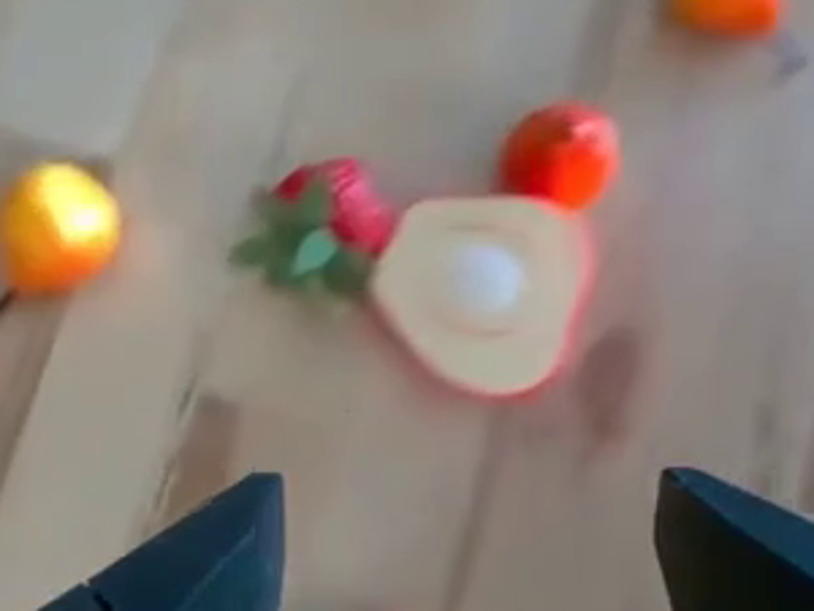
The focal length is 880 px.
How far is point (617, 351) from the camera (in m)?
0.26
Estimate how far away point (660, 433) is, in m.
0.25
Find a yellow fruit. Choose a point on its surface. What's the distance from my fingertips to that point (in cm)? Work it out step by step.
Where the fingertips would meet: pixel (487, 500), depth ≈ 10.9 cm
Yellow fruit: pixel (55, 226), depth ≈ 22.4 cm
Ahead = object depth - fingertip depth = 22.4 - 10.9 = 11.5 cm
Right of the fingertips ≈ -9.9 cm
Down from the fingertips ≈ -5.0 cm
Distance = sqrt(ahead^2 + right^2 + down^2) = sqrt(11.5^2 + (-9.9)^2 + (-5.0)^2) = 16.0 cm
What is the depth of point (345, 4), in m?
0.26
